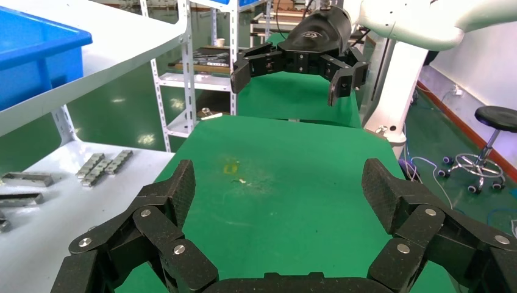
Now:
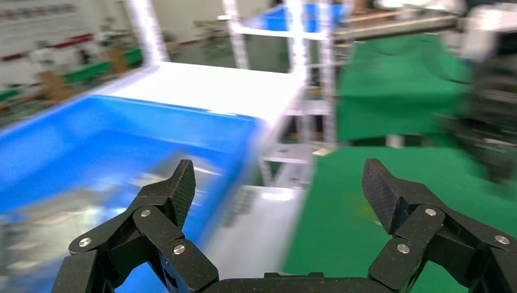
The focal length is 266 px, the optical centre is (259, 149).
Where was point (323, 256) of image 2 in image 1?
hidden
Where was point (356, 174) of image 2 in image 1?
[229, 136]
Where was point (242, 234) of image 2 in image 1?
[108, 193]
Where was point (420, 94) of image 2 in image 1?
[311, 79]
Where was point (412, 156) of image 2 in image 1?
[284, 124]
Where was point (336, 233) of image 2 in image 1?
hidden
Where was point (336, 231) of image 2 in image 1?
hidden
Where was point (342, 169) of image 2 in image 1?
[218, 132]
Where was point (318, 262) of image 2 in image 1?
hidden
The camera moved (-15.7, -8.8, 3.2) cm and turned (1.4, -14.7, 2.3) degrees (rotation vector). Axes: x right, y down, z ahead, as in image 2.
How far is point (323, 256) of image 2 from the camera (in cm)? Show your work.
Match in image 1: hidden, so can't triangulate
Estimated depth ≈ 53.0 cm
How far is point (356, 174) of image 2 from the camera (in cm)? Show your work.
Match in image 1: (229, 136)
Lens distortion: small
Corrected for the turn = (229, 136) rotated by (-1.4, 14.7, -2.3) degrees = (297, 142)
Disparity in x = 297 − 356 = -59 px
Pixels from centre = 297 − 259 = 38 px
Depth = (focal length × move right − pixels from centre × move ahead) ÷ disparity = (266 × (-15.7) − 38 × 3.2) ÷ (-59) = (-4176.2 − 121.6) ÷ (-59) = -4297.8 ÷ (-59) = 72.8 cm
